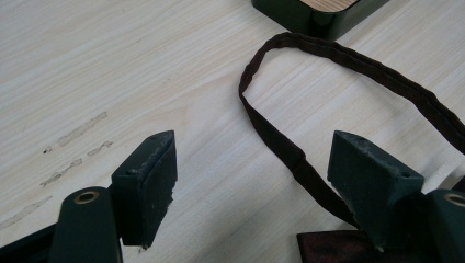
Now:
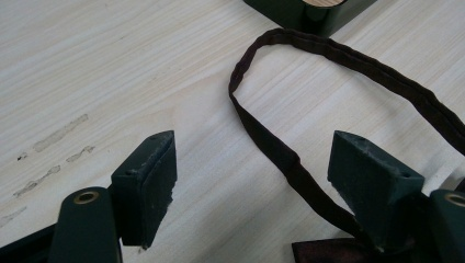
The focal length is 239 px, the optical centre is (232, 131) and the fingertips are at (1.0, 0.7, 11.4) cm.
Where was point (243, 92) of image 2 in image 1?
[253, 92]
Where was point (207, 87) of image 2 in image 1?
[219, 87]
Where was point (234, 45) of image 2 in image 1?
[244, 48]
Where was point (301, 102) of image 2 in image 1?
[307, 102]
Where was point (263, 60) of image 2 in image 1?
[272, 63]
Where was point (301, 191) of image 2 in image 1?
[306, 185]
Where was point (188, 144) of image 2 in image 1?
[199, 140]
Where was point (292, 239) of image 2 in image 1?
[297, 230]
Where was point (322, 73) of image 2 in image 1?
[328, 75]
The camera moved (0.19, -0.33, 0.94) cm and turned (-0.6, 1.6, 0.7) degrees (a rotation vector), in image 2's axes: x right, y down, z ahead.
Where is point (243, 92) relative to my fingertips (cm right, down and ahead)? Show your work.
Same point in image 1: (253, 92)
Lens distortion: small
Corrected for the turn = (253, 92) rotated by (0.6, -1.6, -0.7) degrees = (246, 89)
Parallax in x = 246 - 243 = 3 px, too small to triangulate
Estimated depth ≈ 16.9 cm
Right of the camera = (x - centre x) × depth / focal length = (243 - 232) × 16.9 / 239 = 0.8 cm
Down from the camera = (y - centre y) × depth / focal length = (92 - 131) × 16.9 / 239 = -2.8 cm
Offset = (right, down, depth) - fingertips = (0.8, -2.8, 16.9) - (1.0, 0.7, 11.4) = (-0.2, -3.5, 5.5) cm
Between the fingers? no
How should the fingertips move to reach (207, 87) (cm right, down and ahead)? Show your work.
Same point in image 1: (219, 87)
Lens distortion: small
Corrected for the turn = (219, 87) rotated by (0.6, -1.6, -0.7) degrees = (212, 85)
Parallax in x = 212 - 207 = 5 px, too small to triangulate
Estimated depth ≈ 17.3 cm
Right of the camera = (x - centre x) × depth / focal length = (207 - 232) × 17.3 / 239 = -1.8 cm
Down from the camera = (y - centre y) × depth / focal length = (87 - 131) × 17.3 / 239 = -3.2 cm
Offset = (right, down, depth) - fingertips = (-1.8, -3.2, 17.3) - (1.0, 0.7, 11.4) = (-2.8, -3.9, 5.9) cm
Between the fingers? no
